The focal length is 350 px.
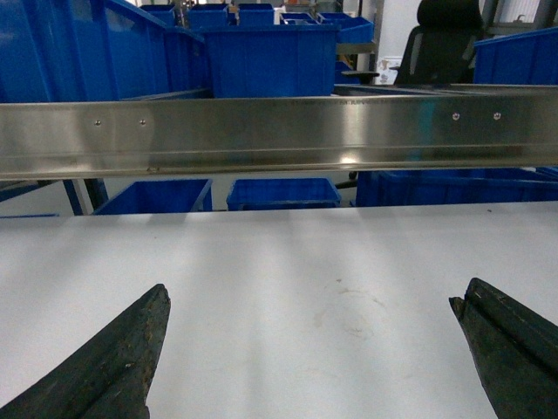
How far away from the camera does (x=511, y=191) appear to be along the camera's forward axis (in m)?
0.85

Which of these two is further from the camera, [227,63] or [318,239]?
[227,63]

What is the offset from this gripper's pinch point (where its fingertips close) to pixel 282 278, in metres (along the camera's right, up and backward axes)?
(-0.017, -0.048, -0.320)

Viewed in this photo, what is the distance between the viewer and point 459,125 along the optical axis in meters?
0.47

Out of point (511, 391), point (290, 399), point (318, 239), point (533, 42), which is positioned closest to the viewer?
point (511, 391)

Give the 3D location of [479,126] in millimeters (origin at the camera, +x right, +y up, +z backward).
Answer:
(255, 125, -473)

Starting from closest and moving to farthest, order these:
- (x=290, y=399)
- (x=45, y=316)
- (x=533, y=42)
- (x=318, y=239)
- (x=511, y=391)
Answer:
1. (x=511, y=391)
2. (x=290, y=399)
3. (x=45, y=316)
4. (x=318, y=239)
5. (x=533, y=42)

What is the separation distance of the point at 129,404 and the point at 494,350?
88 millimetres

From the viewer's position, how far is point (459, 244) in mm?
480

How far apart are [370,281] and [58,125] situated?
0.42 meters

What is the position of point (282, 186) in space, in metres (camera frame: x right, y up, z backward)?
(-0.030, 0.137, -1.505)

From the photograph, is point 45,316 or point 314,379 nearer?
point 314,379

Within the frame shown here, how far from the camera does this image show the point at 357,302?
0.38 m

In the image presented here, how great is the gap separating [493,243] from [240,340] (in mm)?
366

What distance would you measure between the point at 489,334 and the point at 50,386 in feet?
0.33

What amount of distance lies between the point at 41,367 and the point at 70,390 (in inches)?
13.04

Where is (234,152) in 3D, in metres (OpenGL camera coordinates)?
(-0.072, 0.087, -0.461)

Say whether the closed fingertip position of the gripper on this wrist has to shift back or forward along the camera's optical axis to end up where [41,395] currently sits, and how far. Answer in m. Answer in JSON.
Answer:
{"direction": "back", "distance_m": 0.039}

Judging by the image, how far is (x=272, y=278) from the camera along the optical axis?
419 mm

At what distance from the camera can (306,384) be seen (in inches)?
11.78

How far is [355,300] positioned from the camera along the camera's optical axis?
1.267 ft

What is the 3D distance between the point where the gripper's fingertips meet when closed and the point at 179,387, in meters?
0.25

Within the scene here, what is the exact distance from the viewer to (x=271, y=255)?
46.0 cm

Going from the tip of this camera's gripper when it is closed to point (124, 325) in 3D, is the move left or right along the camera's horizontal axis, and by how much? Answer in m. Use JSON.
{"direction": "left", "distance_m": 0.046}

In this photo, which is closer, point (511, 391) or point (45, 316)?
point (511, 391)

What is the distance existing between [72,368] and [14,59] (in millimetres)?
503

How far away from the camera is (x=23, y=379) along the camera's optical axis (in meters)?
0.31
